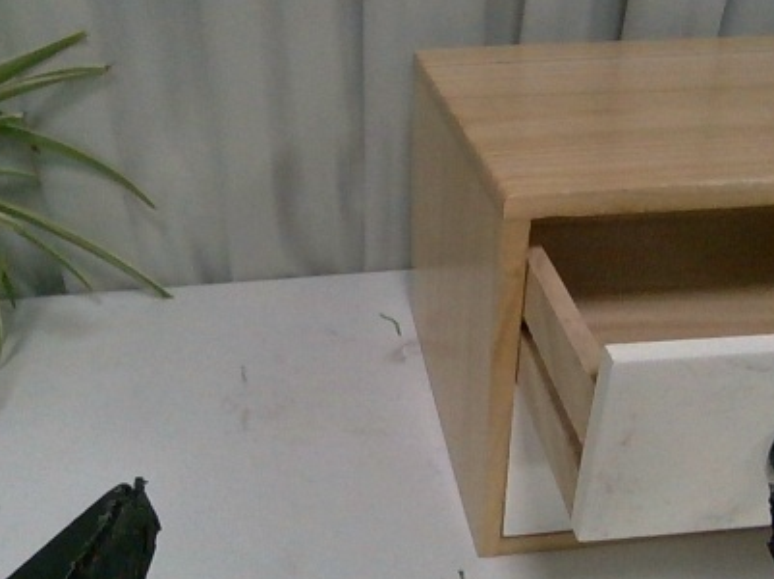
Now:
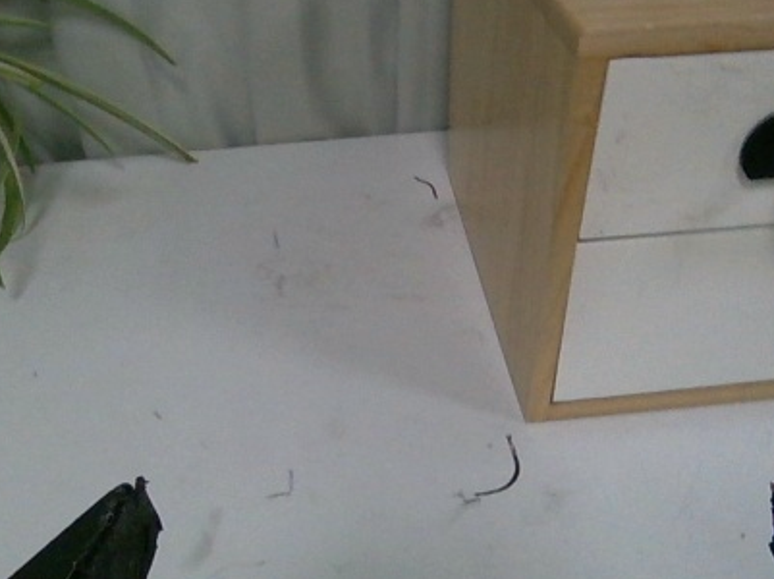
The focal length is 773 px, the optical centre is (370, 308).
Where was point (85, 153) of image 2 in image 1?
[66, 288]
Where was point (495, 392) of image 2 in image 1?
[449, 527]
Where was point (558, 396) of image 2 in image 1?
[508, 531]
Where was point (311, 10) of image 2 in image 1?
[284, 161]
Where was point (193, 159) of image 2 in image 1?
[169, 295]
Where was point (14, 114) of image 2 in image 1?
[0, 252]
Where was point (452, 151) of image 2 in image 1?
[414, 290]
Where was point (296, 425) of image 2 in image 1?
[252, 560]
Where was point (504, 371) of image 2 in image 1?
[459, 505]
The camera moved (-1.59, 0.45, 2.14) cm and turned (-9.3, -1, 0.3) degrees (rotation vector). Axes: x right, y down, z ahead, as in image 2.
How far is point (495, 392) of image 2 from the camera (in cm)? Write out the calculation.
Match in image 1: (449, 527)
Lens distortion: small
With the camera's turn undone = (449, 527) rotated by (9.3, 1, -0.3) degrees = (461, 396)
Shift in x = 461 − 495 = -34 px
Pixels from centre = 461 − 370 = 91 px
Depth = (focal length × move right − pixels from centre × move ahead) / shift = (773 × (-1.59) − 91 × 2.14) / (-34) = (-1229.07 − 194.74) / (-34) = -1423.81 / (-34) = 41.9 cm
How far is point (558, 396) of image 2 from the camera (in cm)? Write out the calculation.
Match in image 1: (508, 531)
Lens distortion: small
With the camera's turn undone = (508, 531) rotated by (9.3, 1, -0.3) degrees = (518, 400)
Shift in x = 518 − 558 = -40 px
Pixels from centre = 518 − 370 = 148 px
Depth = (focal length × move right − pixels from centre × move ahead) / shift = (773 × (-1.59) − 148 × 2.14) / (-40) = (-1229.07 − 316.72) / (-40) = -1545.79 / (-40) = 38.6 cm
